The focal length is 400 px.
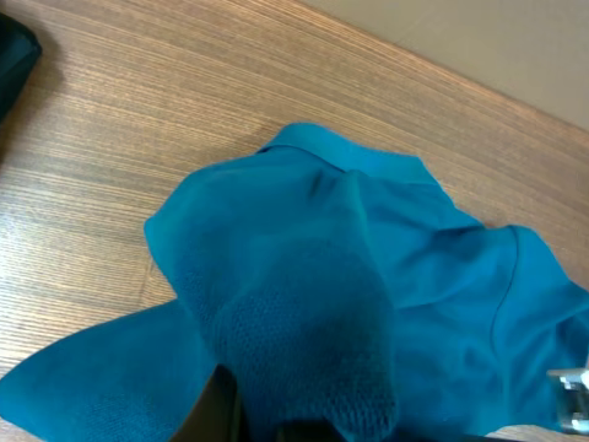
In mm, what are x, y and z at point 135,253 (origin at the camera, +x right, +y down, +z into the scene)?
(-126, 26, 307)

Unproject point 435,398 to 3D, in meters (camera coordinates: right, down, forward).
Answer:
(0.132, 0.168, 0.387)

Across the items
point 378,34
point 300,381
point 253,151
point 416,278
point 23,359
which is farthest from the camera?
point 378,34

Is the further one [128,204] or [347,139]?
[347,139]

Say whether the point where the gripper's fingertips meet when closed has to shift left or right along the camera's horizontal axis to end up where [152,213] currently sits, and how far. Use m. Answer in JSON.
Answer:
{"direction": "left", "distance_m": 0.107}

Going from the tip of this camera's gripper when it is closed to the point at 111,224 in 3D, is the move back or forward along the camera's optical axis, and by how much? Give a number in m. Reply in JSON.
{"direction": "forward", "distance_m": 0.209}

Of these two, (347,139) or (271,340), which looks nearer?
(271,340)

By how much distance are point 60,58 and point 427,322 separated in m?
0.41

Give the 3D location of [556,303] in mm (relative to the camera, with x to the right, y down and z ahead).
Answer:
(279, 89, 445)

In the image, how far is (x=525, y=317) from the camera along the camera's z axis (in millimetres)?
439

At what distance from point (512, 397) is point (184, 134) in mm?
415

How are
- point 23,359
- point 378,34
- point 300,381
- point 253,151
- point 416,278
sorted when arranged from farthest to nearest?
point 378,34 > point 416,278 > point 253,151 > point 23,359 > point 300,381

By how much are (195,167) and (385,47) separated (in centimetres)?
26.0

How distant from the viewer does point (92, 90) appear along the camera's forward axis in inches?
12.41

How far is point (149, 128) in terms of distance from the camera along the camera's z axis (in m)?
0.33

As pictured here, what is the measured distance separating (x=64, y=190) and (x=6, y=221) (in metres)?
0.04

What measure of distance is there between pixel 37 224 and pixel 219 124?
0.554 feet

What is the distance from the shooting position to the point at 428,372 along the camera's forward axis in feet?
1.28

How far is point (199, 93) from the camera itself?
1.154 ft

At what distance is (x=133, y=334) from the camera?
0.929 ft

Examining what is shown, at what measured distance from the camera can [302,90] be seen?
1.295 ft

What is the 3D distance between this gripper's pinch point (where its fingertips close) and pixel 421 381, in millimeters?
340

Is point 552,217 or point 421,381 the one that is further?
point 552,217

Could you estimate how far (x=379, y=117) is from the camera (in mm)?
427

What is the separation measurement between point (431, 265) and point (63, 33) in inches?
15.44

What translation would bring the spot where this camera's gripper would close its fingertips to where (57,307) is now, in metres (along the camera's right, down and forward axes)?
(-0.166, 0.030, 0.184)

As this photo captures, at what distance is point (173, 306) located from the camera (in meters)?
0.30
